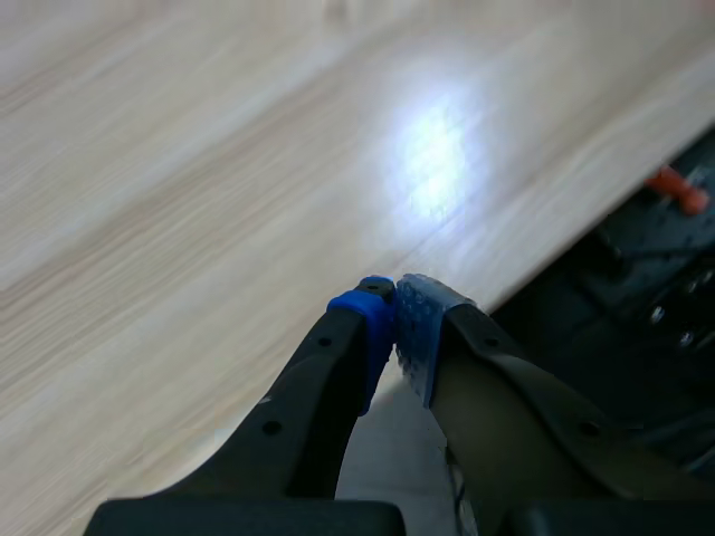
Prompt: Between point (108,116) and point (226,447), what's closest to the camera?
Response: point (226,447)

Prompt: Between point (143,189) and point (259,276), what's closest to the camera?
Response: point (259,276)

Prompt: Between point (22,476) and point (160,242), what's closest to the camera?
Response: point (22,476)

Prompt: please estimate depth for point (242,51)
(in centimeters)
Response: 34.2

